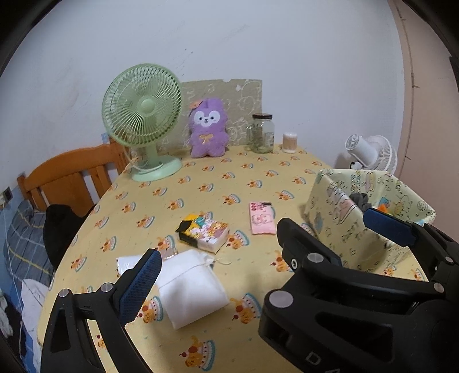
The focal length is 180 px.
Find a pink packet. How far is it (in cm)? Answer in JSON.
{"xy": [262, 213], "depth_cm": 31.3}
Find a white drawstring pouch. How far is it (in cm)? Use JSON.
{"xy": [192, 291], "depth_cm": 17.4}
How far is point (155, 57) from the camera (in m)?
0.450
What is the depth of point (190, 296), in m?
0.170
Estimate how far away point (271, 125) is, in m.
0.574
